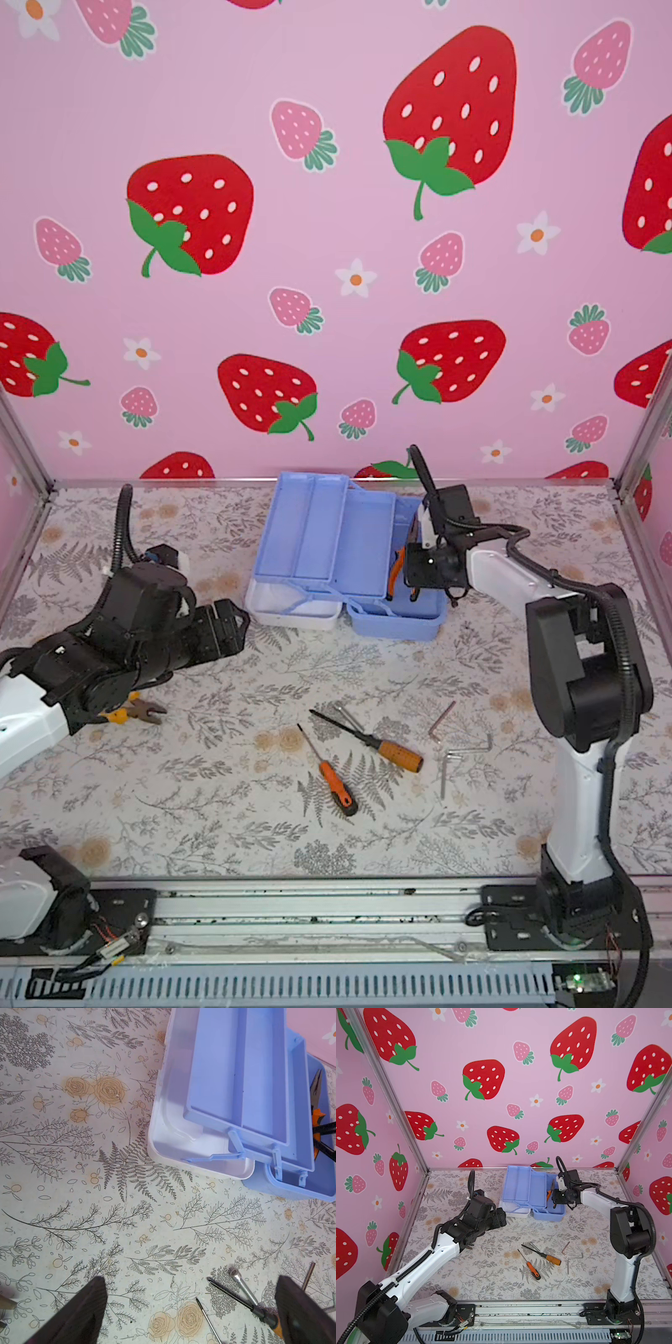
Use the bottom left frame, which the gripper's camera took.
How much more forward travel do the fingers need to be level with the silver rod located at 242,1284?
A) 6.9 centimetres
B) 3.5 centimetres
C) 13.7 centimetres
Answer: C)
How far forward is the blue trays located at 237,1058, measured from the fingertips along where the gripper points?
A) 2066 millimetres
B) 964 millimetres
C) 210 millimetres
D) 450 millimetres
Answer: C)
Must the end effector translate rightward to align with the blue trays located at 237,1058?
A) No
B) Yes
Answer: B)
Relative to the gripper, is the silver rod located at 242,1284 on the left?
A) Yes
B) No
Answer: B)
